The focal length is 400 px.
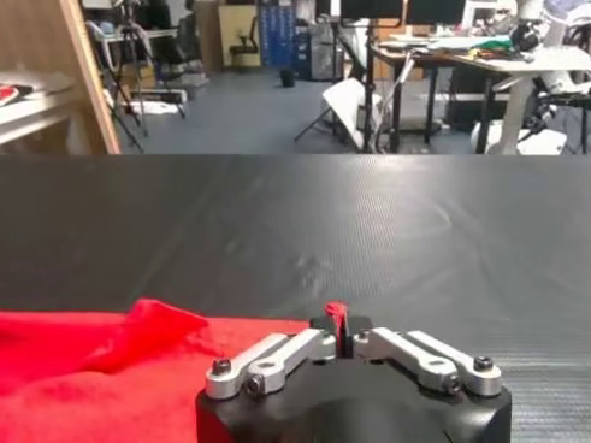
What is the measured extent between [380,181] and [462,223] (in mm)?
112

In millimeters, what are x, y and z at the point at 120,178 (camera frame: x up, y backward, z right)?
(48, -464, -198)

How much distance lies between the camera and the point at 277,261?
0.303m

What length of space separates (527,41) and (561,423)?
8.202 feet

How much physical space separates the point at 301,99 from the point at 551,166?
461.0cm

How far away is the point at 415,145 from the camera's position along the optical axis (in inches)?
120.99

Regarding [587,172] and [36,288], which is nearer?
[36,288]

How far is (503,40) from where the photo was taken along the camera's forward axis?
151.9 centimetres

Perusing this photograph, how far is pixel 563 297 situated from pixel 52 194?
0.478 metres

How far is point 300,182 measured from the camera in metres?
0.436

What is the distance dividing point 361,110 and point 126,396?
328.7 cm

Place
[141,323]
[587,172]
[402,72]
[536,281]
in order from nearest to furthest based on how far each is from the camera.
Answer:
[141,323], [536,281], [587,172], [402,72]

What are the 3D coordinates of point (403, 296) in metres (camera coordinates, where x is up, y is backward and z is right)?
(-0.050, -0.259, 0.072)

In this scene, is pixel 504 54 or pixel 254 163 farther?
pixel 504 54

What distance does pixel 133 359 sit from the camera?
0.214 meters

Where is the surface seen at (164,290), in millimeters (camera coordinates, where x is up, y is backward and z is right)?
(-48, -278, -90)

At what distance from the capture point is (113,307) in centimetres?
26.5

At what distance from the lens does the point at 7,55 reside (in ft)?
4.176

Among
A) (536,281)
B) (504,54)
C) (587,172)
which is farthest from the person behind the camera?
(504,54)

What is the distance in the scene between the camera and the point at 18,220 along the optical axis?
15.05 inches

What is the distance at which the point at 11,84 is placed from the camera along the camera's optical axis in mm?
973

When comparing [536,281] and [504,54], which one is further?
[504,54]

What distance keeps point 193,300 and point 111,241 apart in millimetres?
119
